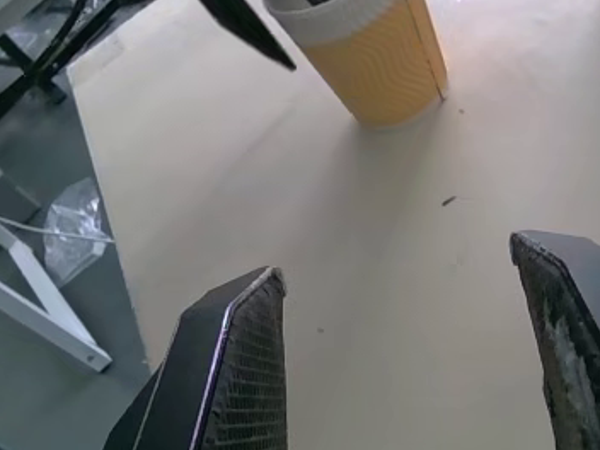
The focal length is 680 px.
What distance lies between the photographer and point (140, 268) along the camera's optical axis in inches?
14.96

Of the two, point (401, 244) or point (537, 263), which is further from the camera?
point (401, 244)

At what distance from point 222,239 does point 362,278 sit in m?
0.10

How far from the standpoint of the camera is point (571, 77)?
31.3cm

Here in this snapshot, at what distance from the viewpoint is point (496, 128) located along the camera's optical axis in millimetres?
315

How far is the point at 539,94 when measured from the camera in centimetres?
31.6

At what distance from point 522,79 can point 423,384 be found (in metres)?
0.17

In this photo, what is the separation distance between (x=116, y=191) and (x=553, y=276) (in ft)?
1.32

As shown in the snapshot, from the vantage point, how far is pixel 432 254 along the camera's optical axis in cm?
28.2

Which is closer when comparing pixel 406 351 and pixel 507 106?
pixel 406 351

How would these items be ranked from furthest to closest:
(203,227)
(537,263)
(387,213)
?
1. (203,227)
2. (387,213)
3. (537,263)

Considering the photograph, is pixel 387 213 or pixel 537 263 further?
pixel 387 213

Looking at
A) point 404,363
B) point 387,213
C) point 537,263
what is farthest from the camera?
point 387,213

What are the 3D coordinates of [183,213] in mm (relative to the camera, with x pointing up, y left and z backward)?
(6, 67, -395)

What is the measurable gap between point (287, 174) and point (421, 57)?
0.10 meters

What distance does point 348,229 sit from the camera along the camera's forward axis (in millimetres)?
318

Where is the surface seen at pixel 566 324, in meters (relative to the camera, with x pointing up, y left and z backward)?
(-0.011, -0.030, -0.075)

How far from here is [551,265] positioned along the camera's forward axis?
8.1 cm

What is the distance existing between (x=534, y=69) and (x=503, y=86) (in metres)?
0.02

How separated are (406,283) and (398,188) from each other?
0.06m

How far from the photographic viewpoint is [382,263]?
0.29 m

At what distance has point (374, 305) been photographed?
0.914 ft

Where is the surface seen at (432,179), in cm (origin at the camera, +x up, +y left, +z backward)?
(2.1, -6.2, -31.3)
